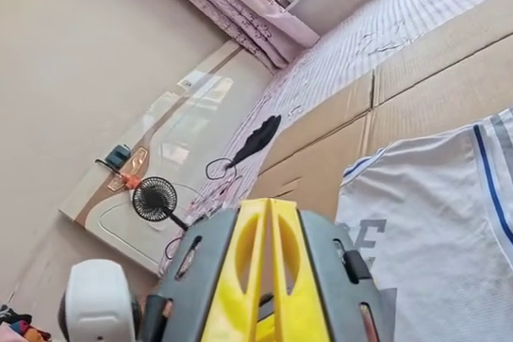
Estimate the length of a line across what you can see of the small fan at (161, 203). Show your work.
Real span ~ 22.4 cm
Endpoints: (157, 221), (168, 181)
Span in pixels = sqrt((168 - 157)**2 + (221 - 181)**2) = 41 px
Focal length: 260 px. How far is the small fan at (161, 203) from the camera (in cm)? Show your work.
Depth = focal length * real span / span in pixels = 260 * 22.4 / 41 = 142.0 cm
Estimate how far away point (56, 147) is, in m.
1.54
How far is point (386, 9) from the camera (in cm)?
145.9
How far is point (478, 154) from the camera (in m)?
0.34
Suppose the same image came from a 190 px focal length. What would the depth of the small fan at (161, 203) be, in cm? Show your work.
Depth = focal length * real span / span in pixels = 190 * 22.4 / 41 = 103.8 cm
